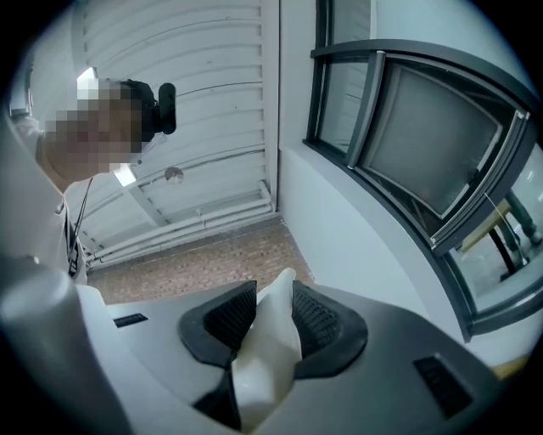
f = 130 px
additional distance the spot at <272, 155> beyond the spot at <323, 222>:
0.41m
Euclidean the spot at <272, 155>–the spot at <323, 222>:
0.96m
the spot at <232, 172> distance from viewpoint:
1.59m
which farther the spot at <271, 176> or the spot at <371, 176>:
the spot at <271, 176>
the spot at <232, 172>–the spot at <250, 248> distance:
1.07m
the spot at <271, 176> → the spot at <371, 176> length:
1.15m
